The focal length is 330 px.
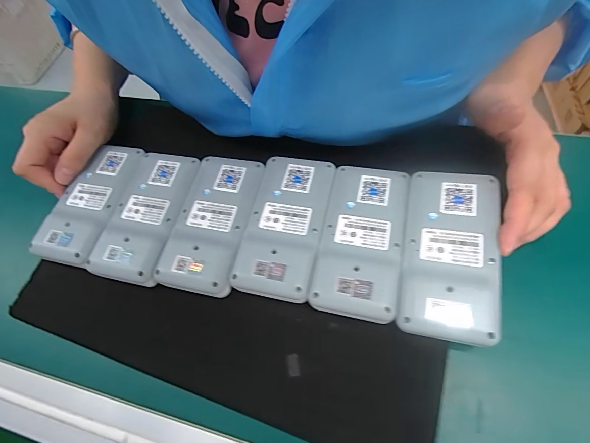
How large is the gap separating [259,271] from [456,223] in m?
0.148

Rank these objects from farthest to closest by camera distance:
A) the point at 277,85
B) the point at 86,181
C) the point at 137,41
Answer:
the point at 86,181, the point at 137,41, the point at 277,85

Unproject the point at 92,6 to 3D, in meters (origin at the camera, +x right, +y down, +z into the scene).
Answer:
(-0.145, -0.154, 0.238)

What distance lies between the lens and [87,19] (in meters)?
0.248

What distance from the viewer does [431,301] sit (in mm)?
219

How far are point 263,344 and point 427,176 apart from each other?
0.179 m

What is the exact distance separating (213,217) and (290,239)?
0.069 meters

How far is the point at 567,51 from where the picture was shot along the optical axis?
0.986 feet

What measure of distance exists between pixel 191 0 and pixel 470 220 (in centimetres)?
22.9

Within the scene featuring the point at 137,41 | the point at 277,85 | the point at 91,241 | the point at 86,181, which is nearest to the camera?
the point at 277,85

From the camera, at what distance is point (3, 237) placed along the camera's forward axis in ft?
1.481

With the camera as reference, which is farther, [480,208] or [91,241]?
[91,241]

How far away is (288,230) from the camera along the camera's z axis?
0.264m

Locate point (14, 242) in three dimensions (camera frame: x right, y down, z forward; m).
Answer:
(-0.393, 0.029, 0.467)

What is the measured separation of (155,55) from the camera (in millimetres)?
250

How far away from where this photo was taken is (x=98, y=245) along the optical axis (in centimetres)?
27.8

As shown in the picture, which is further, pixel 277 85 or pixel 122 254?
pixel 122 254

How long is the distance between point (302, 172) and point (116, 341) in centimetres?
20.3

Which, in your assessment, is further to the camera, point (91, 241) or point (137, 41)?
point (91, 241)

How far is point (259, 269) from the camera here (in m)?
0.248

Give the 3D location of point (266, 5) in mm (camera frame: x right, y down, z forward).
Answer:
(-18, -133, 205)

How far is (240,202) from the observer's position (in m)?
0.283

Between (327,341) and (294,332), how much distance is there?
0.079ft
